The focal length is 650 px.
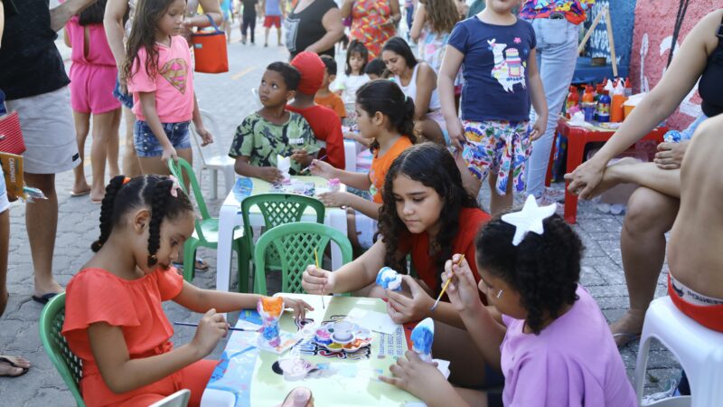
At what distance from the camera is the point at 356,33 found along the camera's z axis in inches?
281

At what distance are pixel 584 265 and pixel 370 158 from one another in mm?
2022

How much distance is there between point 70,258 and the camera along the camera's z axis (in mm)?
4629

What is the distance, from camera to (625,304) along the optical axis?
3.94 meters

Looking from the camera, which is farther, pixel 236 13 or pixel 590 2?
pixel 236 13

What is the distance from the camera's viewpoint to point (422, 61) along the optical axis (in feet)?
19.9

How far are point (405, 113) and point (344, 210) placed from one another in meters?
0.73

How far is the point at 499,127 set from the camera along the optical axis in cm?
443

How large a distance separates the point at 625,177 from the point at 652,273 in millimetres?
625

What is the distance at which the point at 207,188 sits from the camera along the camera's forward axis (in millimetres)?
6289

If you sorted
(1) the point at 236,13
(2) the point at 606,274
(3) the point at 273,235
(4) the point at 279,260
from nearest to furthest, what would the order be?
(3) the point at 273,235 → (4) the point at 279,260 → (2) the point at 606,274 → (1) the point at 236,13

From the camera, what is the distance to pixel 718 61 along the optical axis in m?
2.81

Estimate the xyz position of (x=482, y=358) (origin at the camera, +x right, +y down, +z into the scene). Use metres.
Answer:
(0.49, 0.63, 2.64)

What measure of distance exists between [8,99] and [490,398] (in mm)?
2971

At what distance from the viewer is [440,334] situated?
2664mm

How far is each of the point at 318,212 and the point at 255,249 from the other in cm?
64

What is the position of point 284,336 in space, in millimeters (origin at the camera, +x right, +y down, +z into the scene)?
(-267, 461, 2248)

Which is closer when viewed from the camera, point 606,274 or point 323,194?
point 323,194

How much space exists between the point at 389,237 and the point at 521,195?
133 inches

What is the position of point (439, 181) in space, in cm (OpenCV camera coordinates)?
(32, -9, 269)

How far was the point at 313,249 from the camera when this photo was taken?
10.6 ft

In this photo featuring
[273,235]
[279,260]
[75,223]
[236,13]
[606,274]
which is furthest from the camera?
[236,13]
